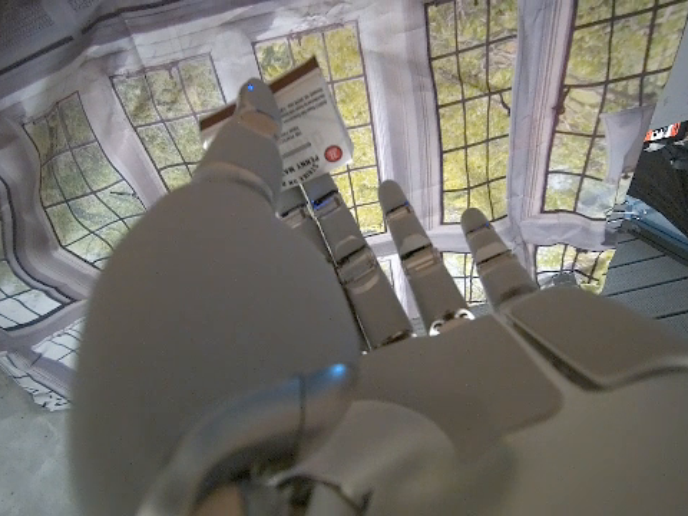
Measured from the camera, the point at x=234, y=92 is 52 centimetres away.
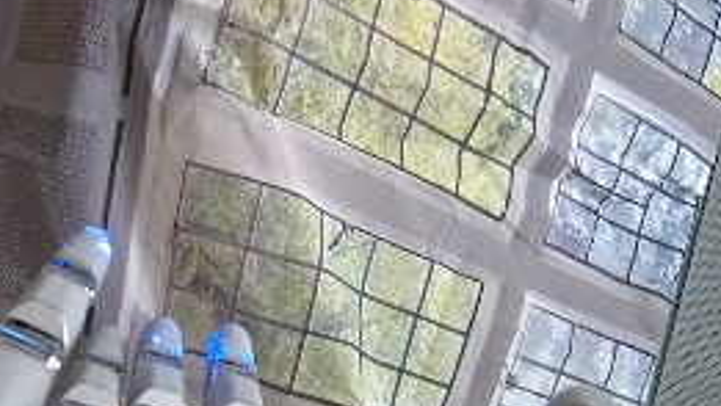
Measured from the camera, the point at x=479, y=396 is 68 centimetres away.
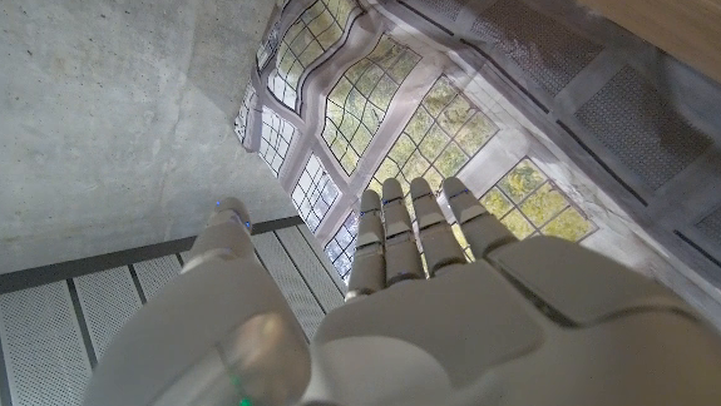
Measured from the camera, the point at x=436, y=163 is 62 centimetres away.
